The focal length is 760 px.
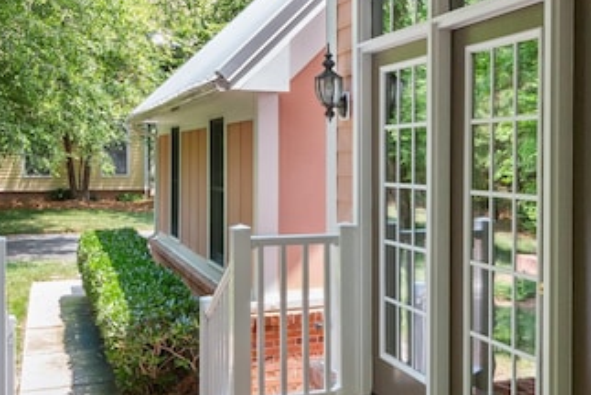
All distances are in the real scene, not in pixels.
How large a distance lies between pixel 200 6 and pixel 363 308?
23.2m

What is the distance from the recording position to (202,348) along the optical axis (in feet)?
16.8

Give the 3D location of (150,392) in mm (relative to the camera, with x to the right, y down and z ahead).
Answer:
(-1180, 1617, 6555)

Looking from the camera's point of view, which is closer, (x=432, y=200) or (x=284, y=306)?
(x=432, y=200)

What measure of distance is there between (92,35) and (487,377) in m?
12.3

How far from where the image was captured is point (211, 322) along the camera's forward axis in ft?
16.4

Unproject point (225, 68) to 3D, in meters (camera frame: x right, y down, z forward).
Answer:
(-0.58, -1.10, 6.58)

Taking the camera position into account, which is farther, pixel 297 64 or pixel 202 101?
pixel 202 101

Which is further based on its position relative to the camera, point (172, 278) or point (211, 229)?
point (211, 229)

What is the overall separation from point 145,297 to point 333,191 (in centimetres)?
284

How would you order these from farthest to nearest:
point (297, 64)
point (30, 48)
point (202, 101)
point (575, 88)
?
point (30, 48) > point (202, 101) > point (297, 64) > point (575, 88)

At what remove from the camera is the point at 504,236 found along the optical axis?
10.2ft

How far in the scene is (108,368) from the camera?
7562 millimetres

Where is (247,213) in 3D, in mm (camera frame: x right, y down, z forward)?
(-462, 154, 7778)

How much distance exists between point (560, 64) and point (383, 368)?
2221 mm

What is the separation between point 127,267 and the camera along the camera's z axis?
8.67m

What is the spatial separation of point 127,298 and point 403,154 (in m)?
3.85

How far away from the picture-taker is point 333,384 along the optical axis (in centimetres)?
451

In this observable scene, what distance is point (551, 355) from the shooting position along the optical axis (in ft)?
8.67

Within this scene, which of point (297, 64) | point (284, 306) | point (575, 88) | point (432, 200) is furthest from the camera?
point (297, 64)

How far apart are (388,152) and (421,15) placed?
80 centimetres

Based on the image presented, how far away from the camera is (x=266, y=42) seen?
22.2 ft

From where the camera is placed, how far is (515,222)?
9.96 feet
